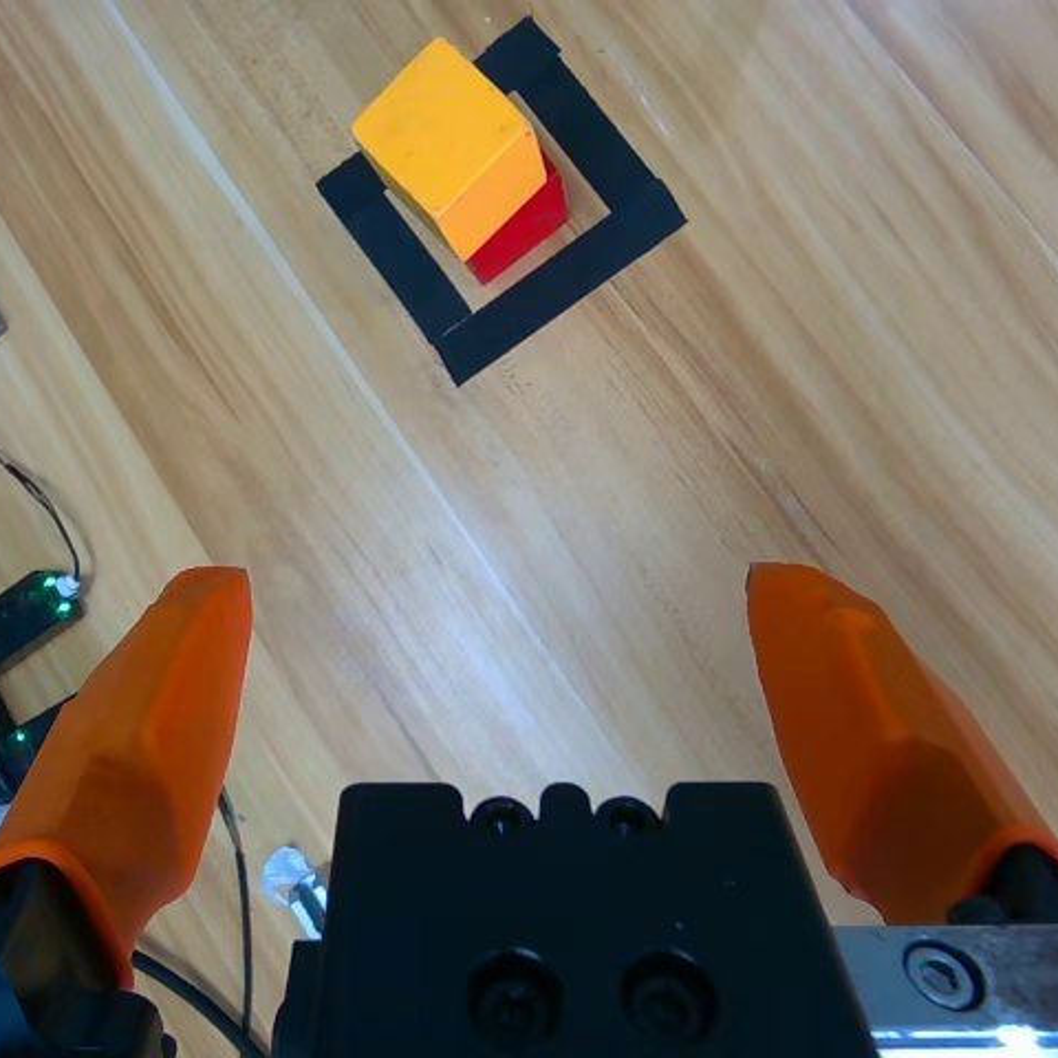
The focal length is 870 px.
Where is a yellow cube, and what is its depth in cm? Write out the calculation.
Position in the image: (446, 137)
Edges: (390, 83), (517, 211)
Apparent size = √((517 - 390)² + (211 - 83)²) = 180 px
True size ≈ 5.4 cm
Distance from the camera = focal length × true size / apparent size = 870 × 5.4 / 180 = 26.1 cm
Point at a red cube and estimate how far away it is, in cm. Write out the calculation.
Position in the image: (543, 214)
Edges: (486, 283), (561, 177)
Apparent size = √((561 - 486)² + (283 - 177)²) = 130 px
True size ≈ 4.7 cm
Distance from the camera = focal length × true size / apparent size = 870 × 4.7 / 130 = 31.5 cm
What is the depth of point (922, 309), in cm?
29.3
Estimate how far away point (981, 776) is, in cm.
9.5
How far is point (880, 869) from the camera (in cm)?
10.6
